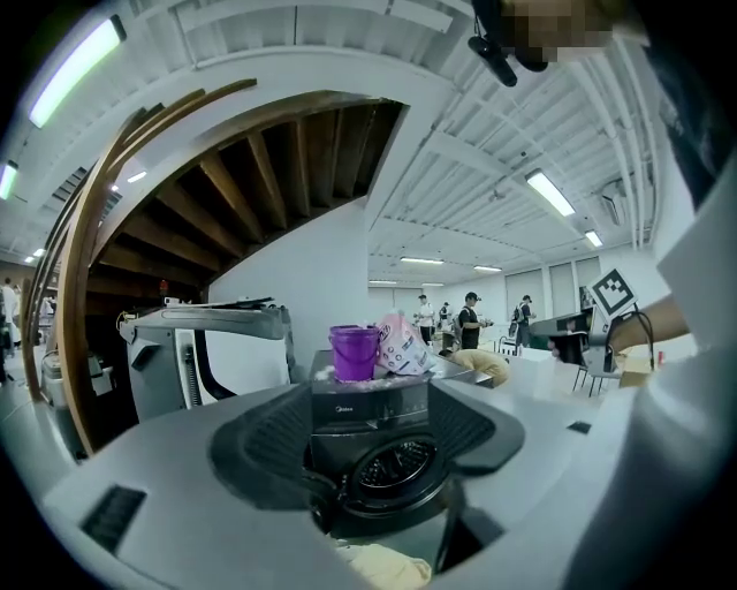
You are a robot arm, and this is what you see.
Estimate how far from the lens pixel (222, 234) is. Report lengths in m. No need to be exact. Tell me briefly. Pixel (222, 234) sits about 1.2 m away.
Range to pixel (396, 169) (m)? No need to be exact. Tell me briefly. Roughly 1.4 m from the viewpoint.
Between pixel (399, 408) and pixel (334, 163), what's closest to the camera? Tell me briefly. It looks like pixel (399, 408) is nearer.
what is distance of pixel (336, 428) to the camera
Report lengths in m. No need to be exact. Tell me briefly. Roughly 0.4 m.
